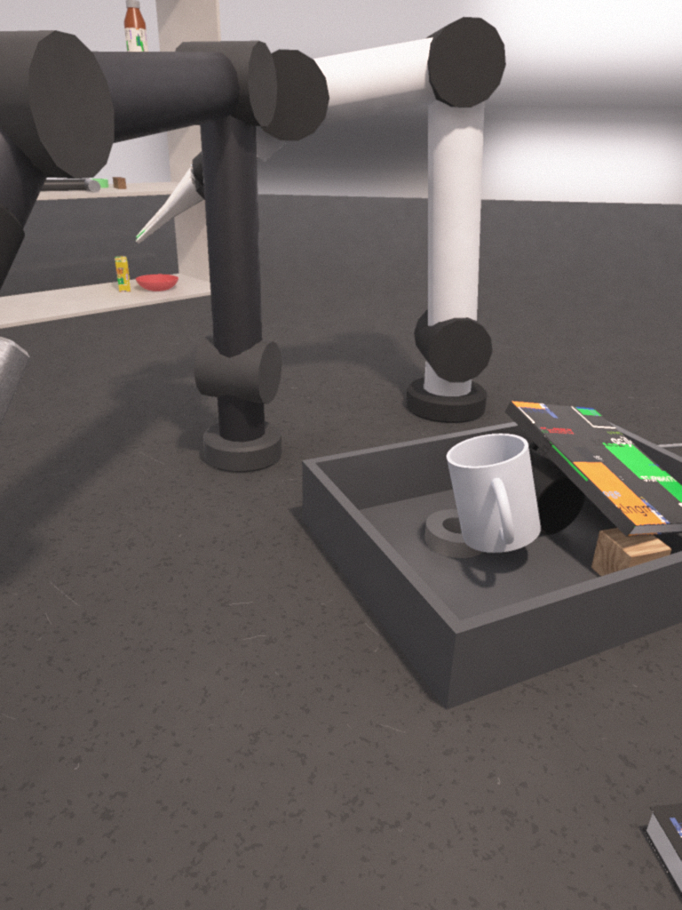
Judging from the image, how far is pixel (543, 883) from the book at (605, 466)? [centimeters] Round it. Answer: approx 41 cm
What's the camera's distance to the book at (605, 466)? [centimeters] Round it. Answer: Maybe 68 cm.
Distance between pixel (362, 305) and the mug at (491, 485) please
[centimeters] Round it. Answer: 116 cm
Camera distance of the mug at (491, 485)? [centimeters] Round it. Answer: Close to 61 cm.
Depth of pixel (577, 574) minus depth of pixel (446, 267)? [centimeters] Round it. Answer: That's about -27 cm.
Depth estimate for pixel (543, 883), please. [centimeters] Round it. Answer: It's roughly 39 cm from the lens.
